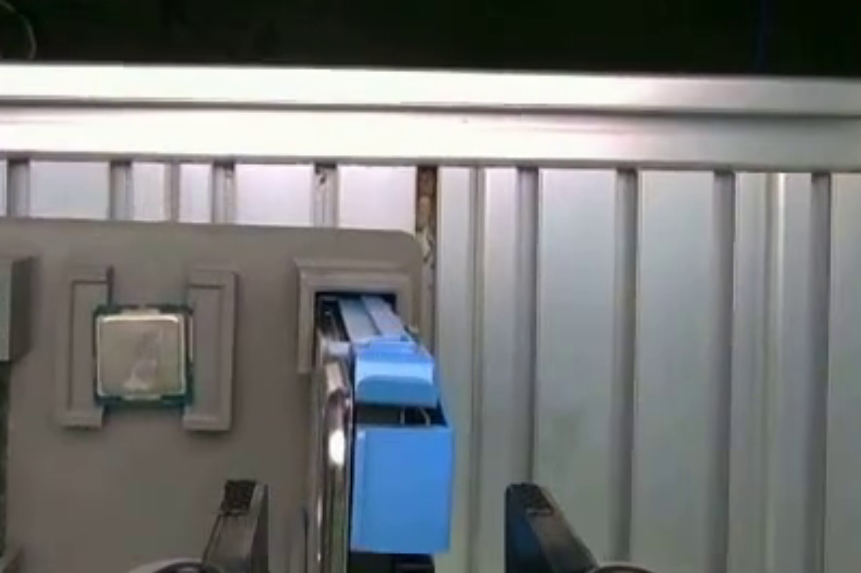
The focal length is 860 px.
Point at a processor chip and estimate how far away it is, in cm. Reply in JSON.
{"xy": [141, 340], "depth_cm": 31.3}
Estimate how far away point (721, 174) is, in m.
0.341
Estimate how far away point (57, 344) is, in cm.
31.6
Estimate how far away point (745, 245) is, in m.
0.342
